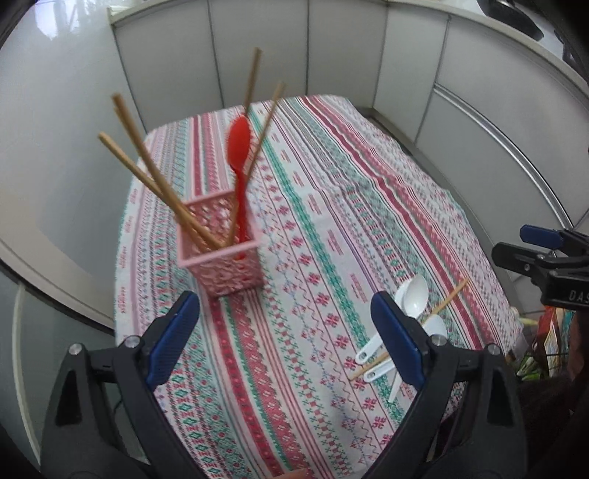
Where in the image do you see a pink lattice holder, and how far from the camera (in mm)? x=225, y=258, 199 millimeters
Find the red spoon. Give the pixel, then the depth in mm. x=238, y=147, 159 millimeters
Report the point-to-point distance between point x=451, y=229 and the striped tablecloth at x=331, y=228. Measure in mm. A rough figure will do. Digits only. 229
